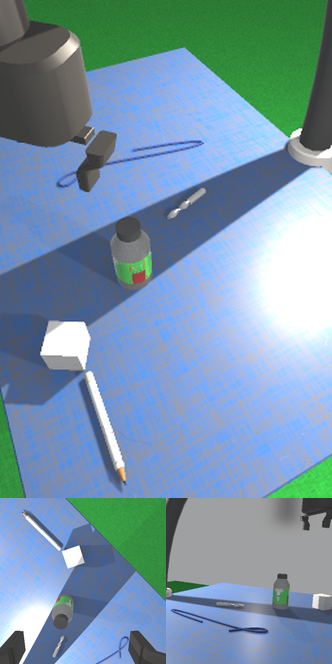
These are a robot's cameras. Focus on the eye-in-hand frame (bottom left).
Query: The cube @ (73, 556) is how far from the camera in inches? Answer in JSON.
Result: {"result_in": 11.3}
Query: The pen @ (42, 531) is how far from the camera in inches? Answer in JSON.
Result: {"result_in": 11.7}
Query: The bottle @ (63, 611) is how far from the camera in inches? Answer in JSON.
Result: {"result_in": 10.8}
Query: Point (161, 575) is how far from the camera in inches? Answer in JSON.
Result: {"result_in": 50.7}
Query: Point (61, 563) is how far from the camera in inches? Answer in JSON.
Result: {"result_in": 13.0}
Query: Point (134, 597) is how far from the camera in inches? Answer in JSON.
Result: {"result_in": 14.5}
